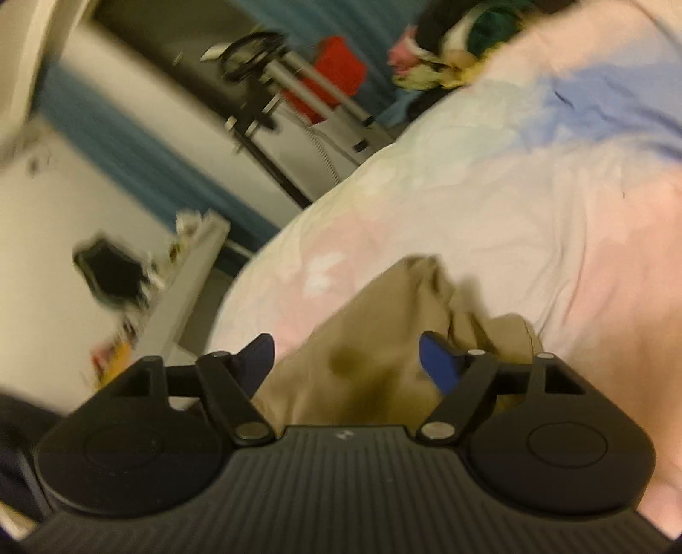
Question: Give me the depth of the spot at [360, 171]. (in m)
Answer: 0.50 metres

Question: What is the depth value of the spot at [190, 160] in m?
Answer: 1.66 metres

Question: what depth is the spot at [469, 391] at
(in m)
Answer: 0.07 metres

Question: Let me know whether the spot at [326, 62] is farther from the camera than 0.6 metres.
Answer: yes

